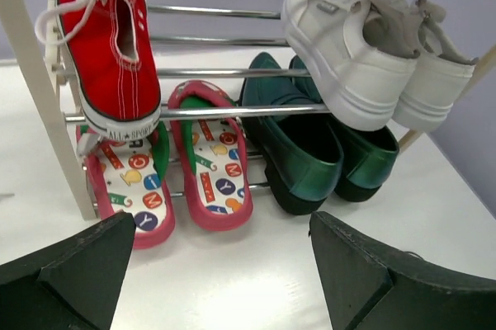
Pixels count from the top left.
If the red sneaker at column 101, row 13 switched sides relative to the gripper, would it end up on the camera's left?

no

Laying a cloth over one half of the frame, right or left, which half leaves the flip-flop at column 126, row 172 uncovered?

right

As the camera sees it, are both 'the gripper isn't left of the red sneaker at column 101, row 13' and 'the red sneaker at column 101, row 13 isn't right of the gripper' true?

yes

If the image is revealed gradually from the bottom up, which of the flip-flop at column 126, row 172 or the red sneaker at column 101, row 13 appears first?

the flip-flop

